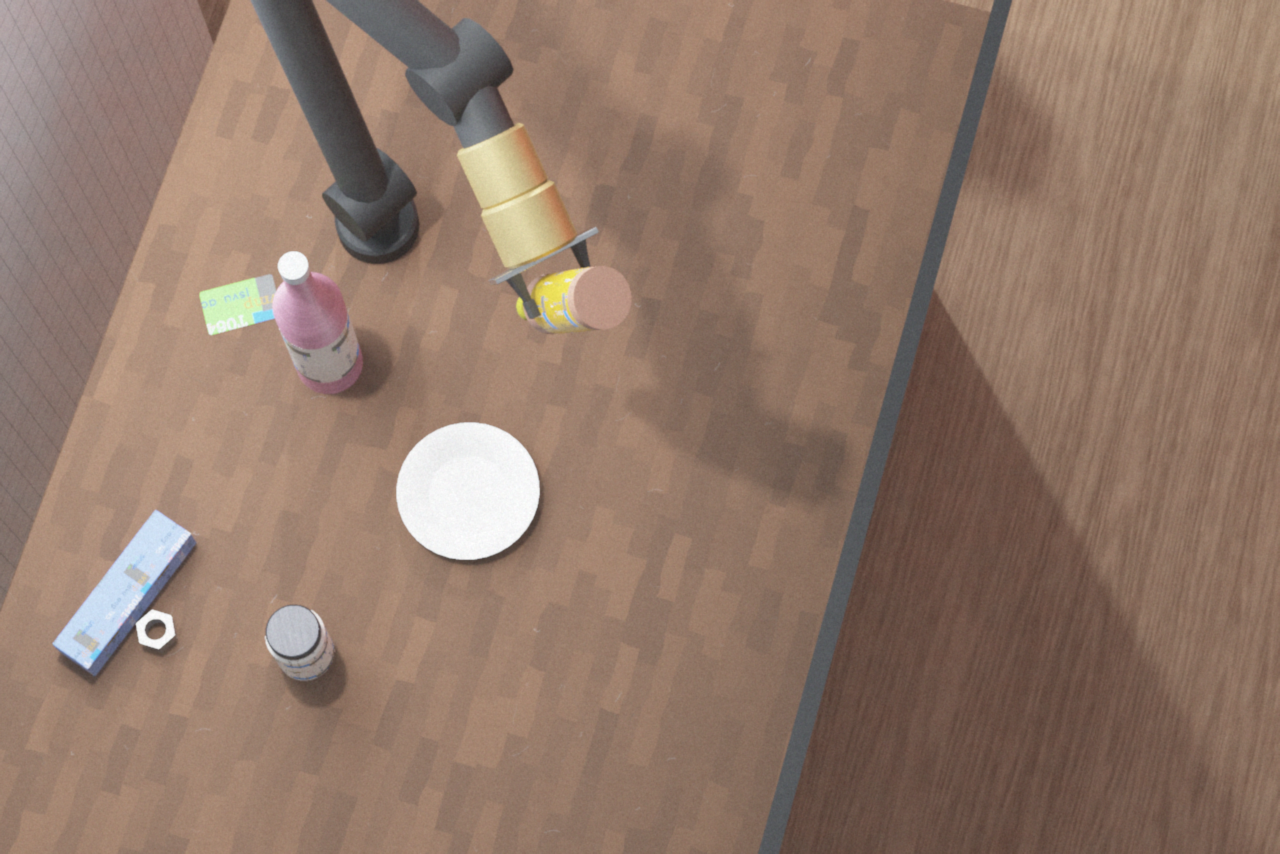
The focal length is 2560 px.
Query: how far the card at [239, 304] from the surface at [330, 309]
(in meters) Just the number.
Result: 0.26
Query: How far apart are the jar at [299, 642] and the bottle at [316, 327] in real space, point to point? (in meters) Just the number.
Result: 0.34
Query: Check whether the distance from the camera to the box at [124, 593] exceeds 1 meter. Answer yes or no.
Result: yes
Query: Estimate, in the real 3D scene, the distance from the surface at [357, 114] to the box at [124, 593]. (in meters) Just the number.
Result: 0.58
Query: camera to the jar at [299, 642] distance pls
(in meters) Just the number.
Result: 2.72
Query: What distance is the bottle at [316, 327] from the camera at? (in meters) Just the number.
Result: 2.73
